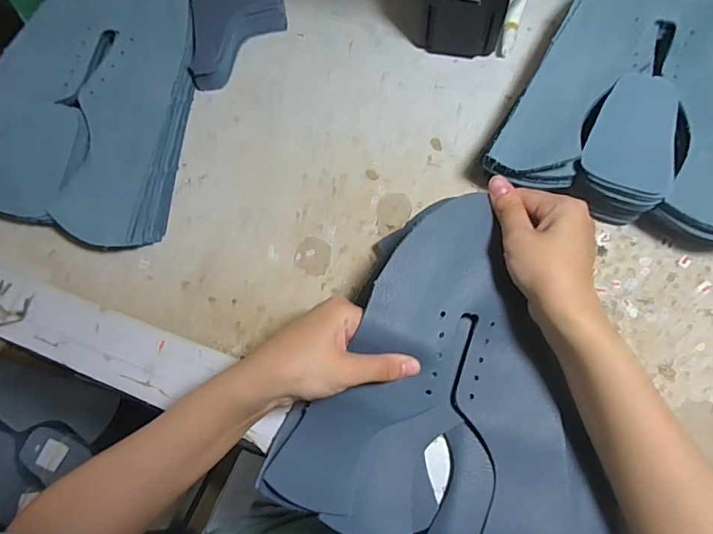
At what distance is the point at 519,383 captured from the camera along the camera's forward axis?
0.338 meters

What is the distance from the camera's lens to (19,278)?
41.4 cm

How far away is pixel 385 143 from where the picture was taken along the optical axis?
437mm

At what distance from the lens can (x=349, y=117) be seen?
1.476 ft

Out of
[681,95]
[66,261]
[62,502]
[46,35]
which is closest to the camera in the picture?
[62,502]

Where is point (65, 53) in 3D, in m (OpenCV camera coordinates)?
(-0.266, -0.194, 0.451)

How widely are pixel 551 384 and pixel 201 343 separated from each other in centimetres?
27.4

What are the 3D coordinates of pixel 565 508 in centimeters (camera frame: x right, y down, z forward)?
(14.6, 16.9, 31.5)

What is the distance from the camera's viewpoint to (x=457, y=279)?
336 millimetres

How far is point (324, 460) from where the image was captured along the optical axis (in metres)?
0.328

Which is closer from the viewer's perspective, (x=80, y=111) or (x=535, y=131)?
(x=535, y=131)

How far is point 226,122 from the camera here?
455mm

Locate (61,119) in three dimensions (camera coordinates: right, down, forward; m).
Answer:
(-0.262, -0.129, 0.433)

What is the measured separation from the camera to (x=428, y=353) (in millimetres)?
324

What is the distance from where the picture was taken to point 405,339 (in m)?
0.322

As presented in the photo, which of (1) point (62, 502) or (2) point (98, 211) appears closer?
(1) point (62, 502)

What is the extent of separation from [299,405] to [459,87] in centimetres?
32.0

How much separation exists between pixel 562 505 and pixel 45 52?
1.896 ft

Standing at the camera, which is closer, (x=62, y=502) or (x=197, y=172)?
(x=62, y=502)

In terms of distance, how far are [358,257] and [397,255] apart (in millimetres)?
76

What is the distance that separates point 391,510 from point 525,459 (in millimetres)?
102

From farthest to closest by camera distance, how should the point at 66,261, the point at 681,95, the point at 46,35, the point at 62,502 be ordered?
the point at 46,35, the point at 66,261, the point at 681,95, the point at 62,502

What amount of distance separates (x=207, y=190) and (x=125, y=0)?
0.203 m
